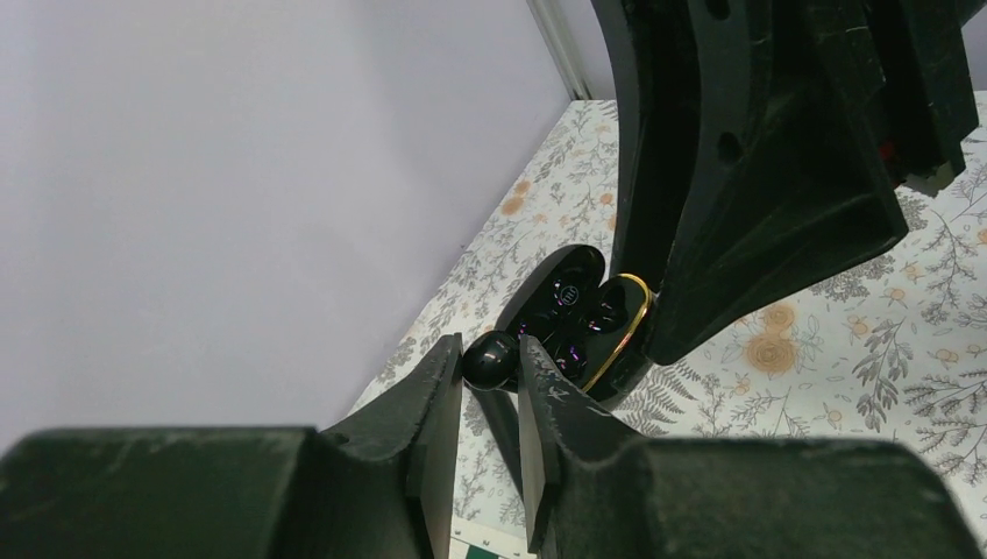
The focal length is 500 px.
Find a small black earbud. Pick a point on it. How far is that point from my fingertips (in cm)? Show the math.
Where the fingertips would meet: at (488, 348), depth: about 14.9 cm
Small black earbud: at (489, 363), depth: about 14.2 cm
Ahead = object depth - fingertip depth = 14.2 - 14.9 = -0.7 cm
Right of the fingertips: about 0.0 cm
Down from the fingertips: about 0.4 cm
Straight-line distance = sqrt(ahead^2 + right^2 + down^2) = sqrt((-0.7)^2 + 0.0^2 + 0.4^2) = 0.8 cm
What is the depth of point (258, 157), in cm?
56.4
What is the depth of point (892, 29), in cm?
11.0
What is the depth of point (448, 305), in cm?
75.0
